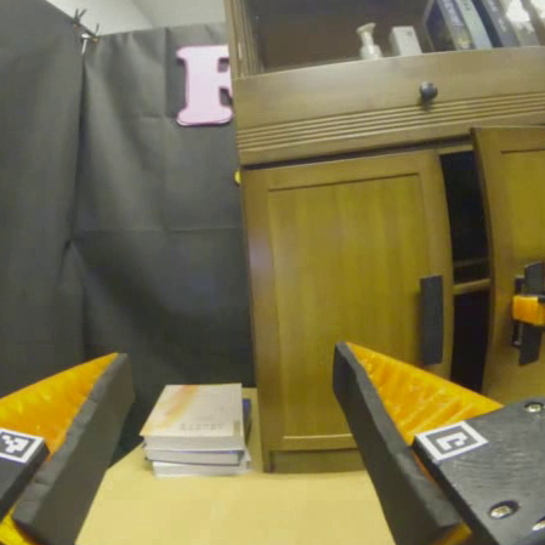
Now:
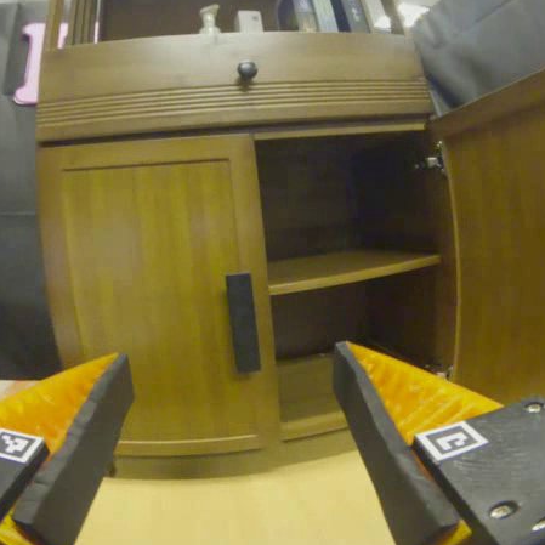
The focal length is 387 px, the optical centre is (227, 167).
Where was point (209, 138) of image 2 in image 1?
[399, 156]
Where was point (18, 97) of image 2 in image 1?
[182, 119]
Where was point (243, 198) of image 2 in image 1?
[429, 212]
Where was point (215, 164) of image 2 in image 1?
[407, 179]
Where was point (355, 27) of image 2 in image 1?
[504, 38]
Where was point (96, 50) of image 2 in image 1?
[282, 78]
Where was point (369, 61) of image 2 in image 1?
[527, 74]
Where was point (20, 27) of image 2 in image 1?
[172, 51]
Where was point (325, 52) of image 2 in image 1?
[488, 68]
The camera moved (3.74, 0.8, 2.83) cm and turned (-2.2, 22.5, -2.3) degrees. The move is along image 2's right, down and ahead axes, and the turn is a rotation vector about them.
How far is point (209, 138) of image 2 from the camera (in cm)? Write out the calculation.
In image 1: (399, 156)
Lens distortion: too large to triangulate
Depth ≈ 39.7 cm
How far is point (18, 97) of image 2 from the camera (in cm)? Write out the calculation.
In image 1: (182, 119)
Lens distortion: too large to triangulate
Depth ≈ 77.6 cm
